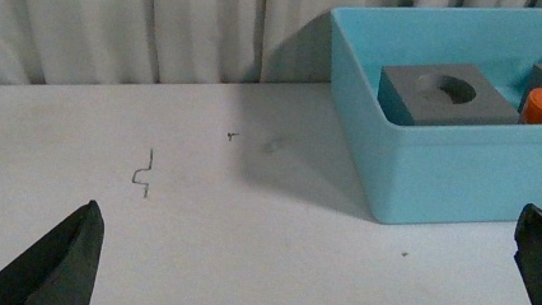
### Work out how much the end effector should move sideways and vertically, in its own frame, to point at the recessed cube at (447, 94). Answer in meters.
0.164 to the right / 0.149 down

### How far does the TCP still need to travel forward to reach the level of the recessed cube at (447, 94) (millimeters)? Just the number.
316

